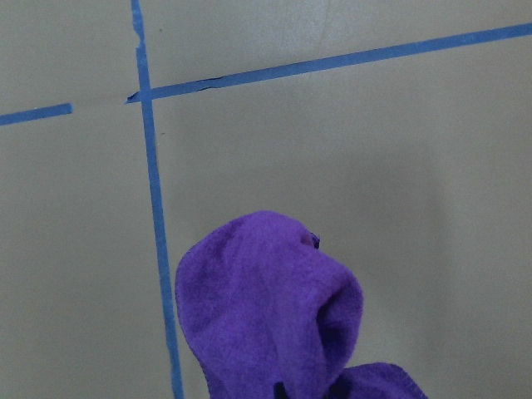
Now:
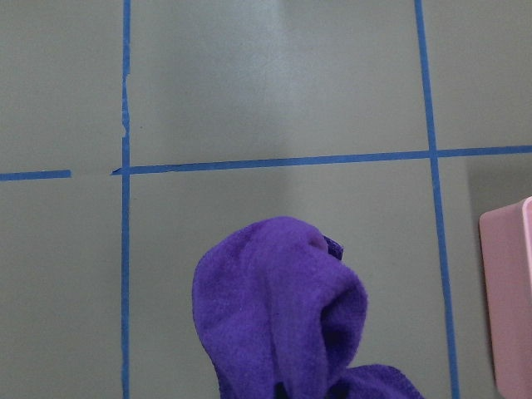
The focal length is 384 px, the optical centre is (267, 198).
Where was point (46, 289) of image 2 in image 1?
[58, 270]
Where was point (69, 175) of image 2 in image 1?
[70, 111]
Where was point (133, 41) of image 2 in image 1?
out of view
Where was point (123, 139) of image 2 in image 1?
[137, 50]
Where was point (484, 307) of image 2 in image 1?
out of view
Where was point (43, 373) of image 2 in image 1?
[65, 384]
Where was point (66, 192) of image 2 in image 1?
[68, 134]
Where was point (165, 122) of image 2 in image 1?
[193, 19]
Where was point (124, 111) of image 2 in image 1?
[134, 11]
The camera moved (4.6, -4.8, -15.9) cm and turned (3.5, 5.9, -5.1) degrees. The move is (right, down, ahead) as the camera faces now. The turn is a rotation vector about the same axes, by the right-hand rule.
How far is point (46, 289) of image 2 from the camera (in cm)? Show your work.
Match in image 1: (58, 270)
Lens distortion: small
Corrected for the turn = (58, 270) rotated by (-3.5, -5.9, 5.1) degrees = (-7, 278)
Disparity in x = -7 - 46 = -53 px
Pixels from centre = -7 - 267 = -274 px
Depth = (focal length * move right - pixels from centre * move ahead) / disparity = (384 * 4.6 - (-274) * (-15.9)) / (-53) = (1766.4 - 4356.6) / (-53) = -2590.2 / (-53) = 48.9 cm
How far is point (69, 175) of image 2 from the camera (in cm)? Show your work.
Match in image 1: (70, 111)
Lens distortion: small
Corrected for the turn = (70, 111) rotated by (-3.5, -5.9, 5.1) degrees = (28, 111)
Disparity in y = 111 - 175 = -64 px
Pixels from centre = 111 - 198 = -87 px
Depth = (focal length * move down - pixels from centre * move ahead) / disparity = (384 * (-4.8) - (-87) * (-15.9)) / (-64) = (-1843.2 - 1383.3) / (-64) = -3226.5 / (-64) = 50.4 cm
